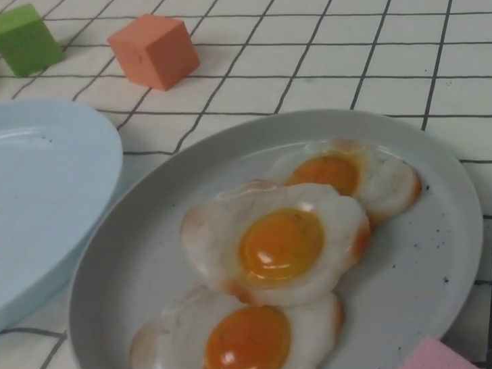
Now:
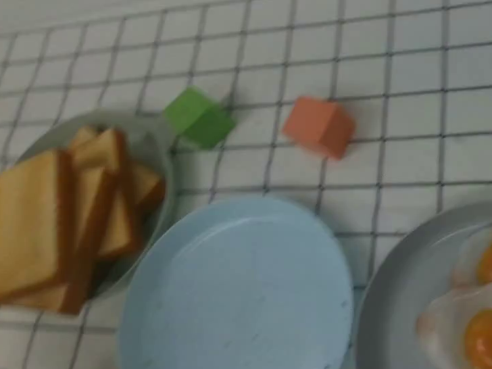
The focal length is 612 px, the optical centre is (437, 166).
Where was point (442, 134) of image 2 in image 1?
[294, 75]
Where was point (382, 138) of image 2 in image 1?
[226, 76]
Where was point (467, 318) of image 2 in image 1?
[254, 213]
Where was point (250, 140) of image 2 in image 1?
[74, 71]
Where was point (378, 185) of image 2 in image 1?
[202, 113]
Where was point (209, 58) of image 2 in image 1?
[69, 9]
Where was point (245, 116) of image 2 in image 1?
[80, 52]
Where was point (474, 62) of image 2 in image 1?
[346, 26]
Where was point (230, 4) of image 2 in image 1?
out of view
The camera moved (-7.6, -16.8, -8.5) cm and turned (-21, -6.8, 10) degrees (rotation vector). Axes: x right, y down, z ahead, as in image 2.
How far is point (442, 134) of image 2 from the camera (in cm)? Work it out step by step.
In image 1: (294, 75)
Lens distortion: small
Corrected for the turn = (294, 75) rotated by (21, 6.8, -10) degrees = (320, -149)
Parallax in y = -149 - 134 = -283 px
Pixels from centre = -149 - 166 = -315 px
Depth = (focal length · move down - pixels from centre · move ahead) / parallax = (612 · (-16.8) - (-315) · (-8.5)) / (-283) = (-10281.6 - 2677.5) / (-283) = -12959.1 / (-283) = 45.8 cm
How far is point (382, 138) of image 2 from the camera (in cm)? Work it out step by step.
In image 1: (226, 76)
Lens distortion: small
Corrected for the turn = (226, 76) rotated by (21, 6.8, -10) degrees = (251, -131)
Parallax in y = -131 - 138 = -269 px
Pixels from centre = -131 - 166 = -297 px
Depth = (focal length · move down - pixels from centre · move ahead) / parallax = (612 · (-16.8) - (-297) · (-8.5)) / (-269) = (-10281.6 - 2524.5) / (-269) = -12806.1 / (-269) = 47.6 cm
